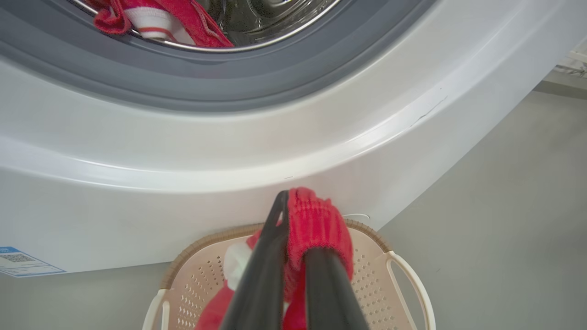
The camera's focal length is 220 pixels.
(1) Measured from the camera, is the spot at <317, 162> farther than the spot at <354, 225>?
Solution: No
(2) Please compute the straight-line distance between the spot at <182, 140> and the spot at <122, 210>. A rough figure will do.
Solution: My estimate is 12 centimetres.
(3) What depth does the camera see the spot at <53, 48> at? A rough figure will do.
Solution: Depth: 13 centimetres.
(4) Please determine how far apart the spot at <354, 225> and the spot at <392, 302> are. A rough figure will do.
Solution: I get 11 centimetres.
